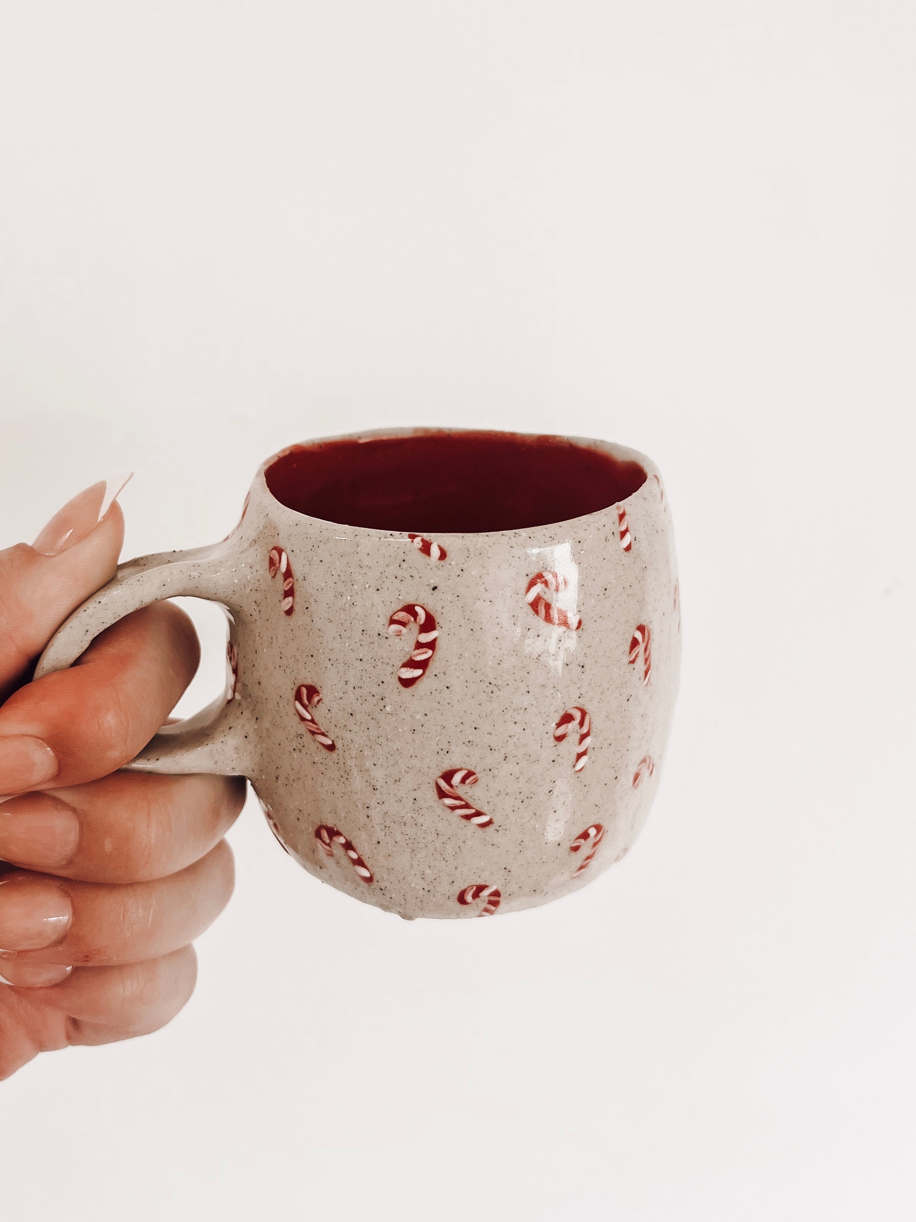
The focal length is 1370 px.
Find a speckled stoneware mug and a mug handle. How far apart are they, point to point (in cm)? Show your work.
Speckled stoneware mug: at (432, 660), depth: about 23.0 cm
Mug handle: at (137, 591), depth: about 25.0 cm
Difference across the image: about 5.6 cm
Depth difference = 25.0 - 23.0 = 2.0 cm
Straight-line distance = sqrt(difference across the image^2 + depth difference^2) = sqrt(5.6^2 + 2.0^2) = 5.9 cm
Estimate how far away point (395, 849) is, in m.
0.24
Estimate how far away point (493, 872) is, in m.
0.24
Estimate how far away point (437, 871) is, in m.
0.24
